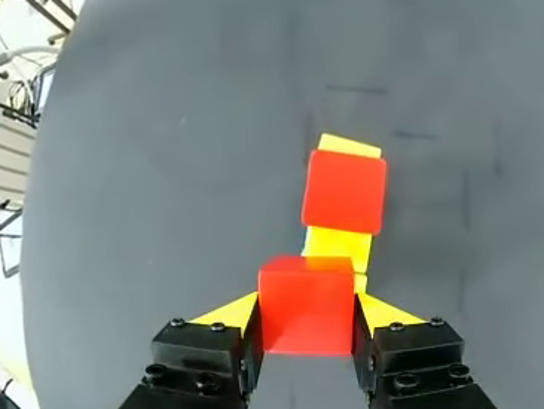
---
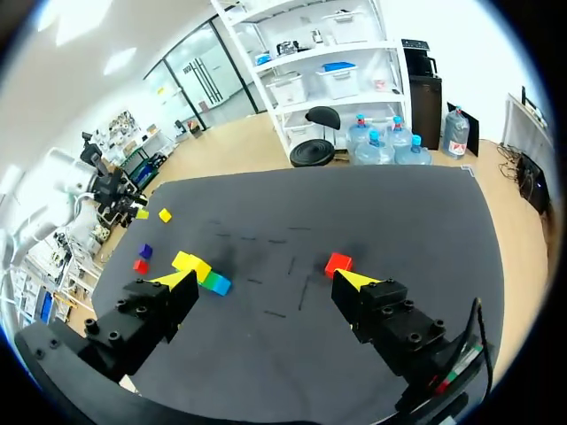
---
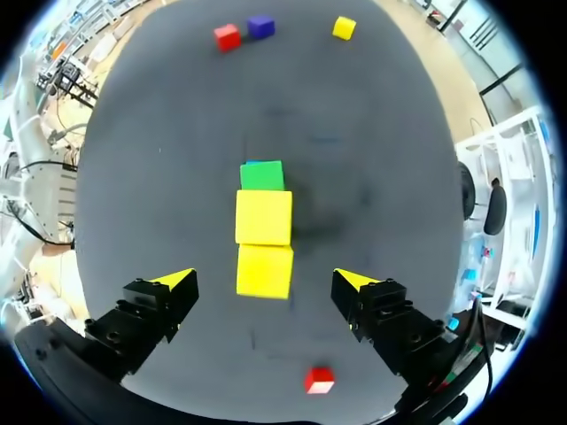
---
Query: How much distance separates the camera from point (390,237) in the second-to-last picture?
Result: About 26.0 centimeters.
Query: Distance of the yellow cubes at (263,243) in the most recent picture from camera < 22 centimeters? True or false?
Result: True.
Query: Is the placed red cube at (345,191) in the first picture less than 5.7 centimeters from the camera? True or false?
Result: False.
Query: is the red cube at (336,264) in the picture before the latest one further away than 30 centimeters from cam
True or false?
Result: False.
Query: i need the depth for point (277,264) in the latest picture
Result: About 10.1 centimeters.
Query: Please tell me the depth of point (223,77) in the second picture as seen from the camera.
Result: About 279.2 centimeters.
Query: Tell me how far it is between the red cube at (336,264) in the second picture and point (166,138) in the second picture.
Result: About 489.8 centimeters.
